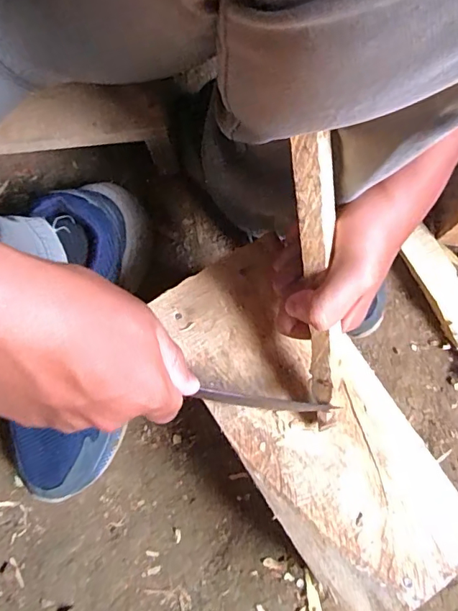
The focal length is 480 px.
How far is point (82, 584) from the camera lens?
44.3 centimetres

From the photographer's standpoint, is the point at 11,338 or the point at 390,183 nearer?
the point at 11,338

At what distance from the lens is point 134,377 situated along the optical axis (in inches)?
9.53

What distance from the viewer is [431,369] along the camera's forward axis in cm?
48.2

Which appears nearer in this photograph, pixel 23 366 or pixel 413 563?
pixel 23 366

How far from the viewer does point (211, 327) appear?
1.191 feet

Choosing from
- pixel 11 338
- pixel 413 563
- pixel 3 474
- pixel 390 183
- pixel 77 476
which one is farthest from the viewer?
pixel 3 474

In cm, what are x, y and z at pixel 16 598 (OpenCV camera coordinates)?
(-19.3, 26.7, 44.7)

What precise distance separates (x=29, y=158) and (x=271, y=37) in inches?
18.41

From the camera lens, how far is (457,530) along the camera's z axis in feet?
1.083

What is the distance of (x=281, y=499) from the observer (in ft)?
1.104

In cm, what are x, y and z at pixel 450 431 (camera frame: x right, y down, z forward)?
(21.7, 12.3, 46.6)

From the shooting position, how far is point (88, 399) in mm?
231

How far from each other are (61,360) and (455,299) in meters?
0.389

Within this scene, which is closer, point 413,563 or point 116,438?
point 413,563

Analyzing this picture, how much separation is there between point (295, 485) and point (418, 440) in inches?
3.77

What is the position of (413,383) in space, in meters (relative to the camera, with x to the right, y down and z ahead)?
(0.187, 0.078, 0.482)

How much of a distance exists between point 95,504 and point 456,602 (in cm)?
33.9

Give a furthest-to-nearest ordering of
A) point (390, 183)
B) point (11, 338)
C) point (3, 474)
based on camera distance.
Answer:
point (3, 474) → point (390, 183) → point (11, 338)

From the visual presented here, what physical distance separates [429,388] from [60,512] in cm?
37.8

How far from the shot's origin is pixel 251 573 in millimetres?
438

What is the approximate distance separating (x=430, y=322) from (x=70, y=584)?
1.396 ft

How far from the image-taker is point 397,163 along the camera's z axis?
23.9 centimetres
